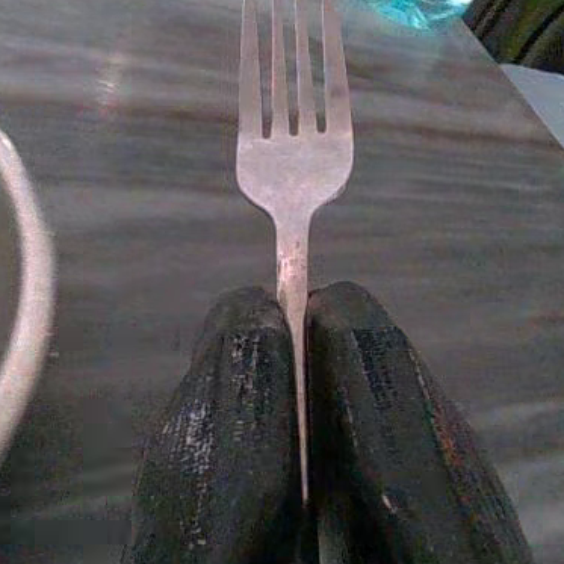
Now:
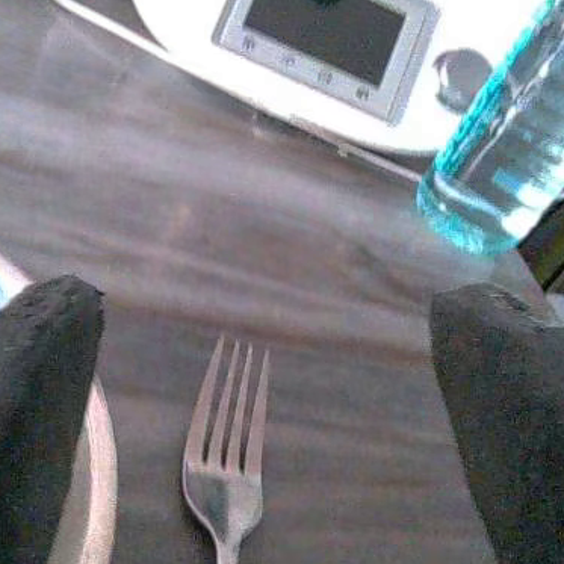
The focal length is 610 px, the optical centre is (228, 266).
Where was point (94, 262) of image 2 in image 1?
out of view
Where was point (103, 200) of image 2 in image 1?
[0, 5]
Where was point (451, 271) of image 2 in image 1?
[398, 48]
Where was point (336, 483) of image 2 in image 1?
hidden
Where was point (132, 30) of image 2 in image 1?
out of view
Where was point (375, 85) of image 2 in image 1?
out of view
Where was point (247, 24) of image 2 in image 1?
out of view
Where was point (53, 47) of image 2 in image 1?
out of view
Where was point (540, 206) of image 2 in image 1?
out of view
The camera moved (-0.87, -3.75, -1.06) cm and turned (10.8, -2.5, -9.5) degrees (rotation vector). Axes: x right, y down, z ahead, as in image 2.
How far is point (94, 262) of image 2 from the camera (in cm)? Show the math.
Match in image 1: out of view, so can't triangulate
Depth: about 22.9 cm
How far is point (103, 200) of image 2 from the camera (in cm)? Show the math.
Match in image 1: (0, 5)
Lens distortion: small
Without the rotation = (0, 5) rotated by (-10.8, 2.5, 9.5) degrees = (76, 106)
Parallax in y = 106 - 200 = -94 px
Pixels from centre = 106 - 266 = -160 px
Depth = (focal length * move down - pixels from centre * move ahead) / parallax = (610 * (-3.75) - (-160) * (-1.06)) / (-94) = (-2287.5 - 169.6) / (-94) = -2457.1 / (-94) = 26.1 cm
